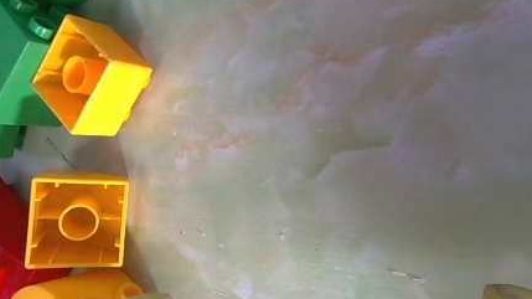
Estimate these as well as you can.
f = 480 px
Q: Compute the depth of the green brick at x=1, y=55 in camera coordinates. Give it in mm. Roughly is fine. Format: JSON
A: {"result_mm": 176}
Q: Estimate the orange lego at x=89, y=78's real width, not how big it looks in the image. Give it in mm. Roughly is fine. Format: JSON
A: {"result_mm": 37}
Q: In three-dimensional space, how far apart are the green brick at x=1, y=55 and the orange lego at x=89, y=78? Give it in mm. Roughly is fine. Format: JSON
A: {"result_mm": 37}
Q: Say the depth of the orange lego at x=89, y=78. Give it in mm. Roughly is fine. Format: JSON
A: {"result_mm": 171}
